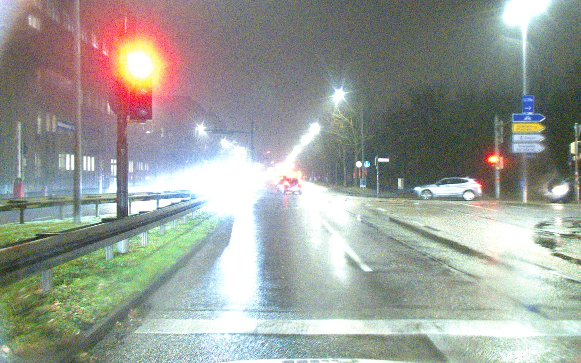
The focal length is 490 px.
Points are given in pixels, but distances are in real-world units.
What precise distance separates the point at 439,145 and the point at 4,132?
159 feet

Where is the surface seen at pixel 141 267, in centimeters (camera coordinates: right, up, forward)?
(-224, -124, 712)

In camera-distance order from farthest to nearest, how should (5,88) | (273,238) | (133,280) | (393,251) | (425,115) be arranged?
(425,115) → (5,88) → (273,238) → (393,251) → (133,280)

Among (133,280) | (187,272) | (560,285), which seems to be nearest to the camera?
(133,280)

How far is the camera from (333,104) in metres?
58.9

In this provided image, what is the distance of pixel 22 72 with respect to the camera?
148ft

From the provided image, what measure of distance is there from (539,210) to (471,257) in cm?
1385

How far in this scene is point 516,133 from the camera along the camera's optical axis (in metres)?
26.0

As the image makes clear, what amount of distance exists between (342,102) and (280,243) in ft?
151

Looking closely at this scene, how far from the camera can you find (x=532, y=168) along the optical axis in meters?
49.7

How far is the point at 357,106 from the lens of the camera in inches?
2142

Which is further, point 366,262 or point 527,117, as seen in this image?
point 527,117

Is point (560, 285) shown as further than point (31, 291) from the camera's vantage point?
Yes

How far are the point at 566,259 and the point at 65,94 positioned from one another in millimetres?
58177

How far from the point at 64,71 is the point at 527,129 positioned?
47602 mm

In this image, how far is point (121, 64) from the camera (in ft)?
28.2

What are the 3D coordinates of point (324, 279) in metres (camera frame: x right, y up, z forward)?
(0.45, -1.50, 7.60)

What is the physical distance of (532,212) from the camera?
2073 centimetres

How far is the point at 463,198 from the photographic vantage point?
32.2 metres

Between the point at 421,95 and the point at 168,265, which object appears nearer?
the point at 168,265

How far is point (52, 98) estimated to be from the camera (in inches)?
1999

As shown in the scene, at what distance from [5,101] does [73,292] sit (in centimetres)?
4379

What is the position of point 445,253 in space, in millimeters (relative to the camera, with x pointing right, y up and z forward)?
(3170, -1494, 10284)
